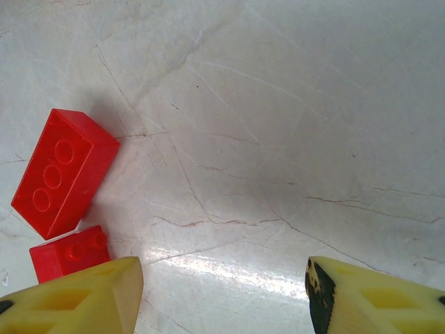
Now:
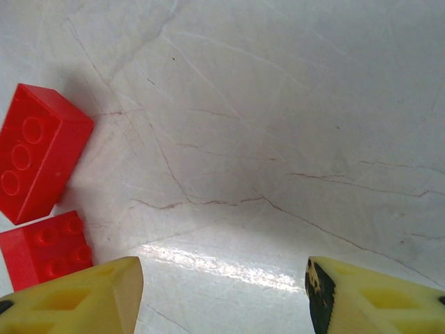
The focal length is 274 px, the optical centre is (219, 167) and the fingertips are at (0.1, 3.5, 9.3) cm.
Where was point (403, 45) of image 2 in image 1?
[416, 81]
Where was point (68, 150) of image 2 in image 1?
[96, 170]
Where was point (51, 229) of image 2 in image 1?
[79, 245]
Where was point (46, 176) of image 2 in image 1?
[76, 194]
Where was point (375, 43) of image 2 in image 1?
[389, 78]
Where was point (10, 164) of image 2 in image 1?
[42, 183]
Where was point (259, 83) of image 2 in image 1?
[279, 112]
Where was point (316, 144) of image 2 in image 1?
[332, 170]
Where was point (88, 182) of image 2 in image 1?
[112, 199]
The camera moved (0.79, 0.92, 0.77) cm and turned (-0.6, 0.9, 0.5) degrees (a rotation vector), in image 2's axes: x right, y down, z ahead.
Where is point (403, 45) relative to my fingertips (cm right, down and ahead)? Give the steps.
Same point in image 1: (416, 81)
Lens distortion: small
Corrected for the turn = (416, 81) rotated by (0.6, -0.9, -0.5) degrees = (409, 77)
Parallax in y = 77 - 45 = 32 px
Pixels from centre = 77 - 167 = -90 px
Depth = (focal length * move down - pixels from centre * move ahead) / parallax = (274 * 0.92 - (-90) * 0.77) / 32 = (252.08 - (-69.3)) / 32 = 321.38 / 32 = 10.0 cm
Right of the camera = (x - centre x) * depth / focal length = (403 - 219) * 10.0 / 274 = 6.7 cm
Down from the camera = (y - centre y) * depth / focal length = (45 - 167) * 10.0 / 274 = -4.5 cm
Offset = (right, down, depth) - fingertips = (6.7, -4.5, 10.0) - (0.1, 3.5, 9.3) = (6.6, -8.0, 0.7) cm
Between the fingers? no
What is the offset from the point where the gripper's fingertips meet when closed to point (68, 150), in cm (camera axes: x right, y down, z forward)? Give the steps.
Same point in image 1: (96, 170)
Lens distortion: small
Corrected for the turn = (96, 170) rotated by (0.6, -0.9, -0.5) degrees = (91, 168)
Parallax in x = 91 - 68 = 23 px
Pixels from centre = 91 - 219 = -128 px
Depth = (focal length * move right - pixels from centre * move ahead) / parallax = (274 * 0.79 - (-128) * 0.77) / 23 = (216.46 - (-98.56)) / 23 = 315.02 / 23 = 13.7 cm
Right of the camera = (x - centre x) * depth / focal length = (68 - 219) * 13.7 / 274 = -7.5 cm
Down from the camera = (y - centre y) * depth / focal length = (150 - 167) * 13.7 / 274 = -0.8 cm
Offset = (right, down, depth) - fingertips = (-7.5, -0.8, 13.7) - (0.1, 3.5, 9.3) = (-7.6, -4.3, 4.4) cm
Between the fingers? no
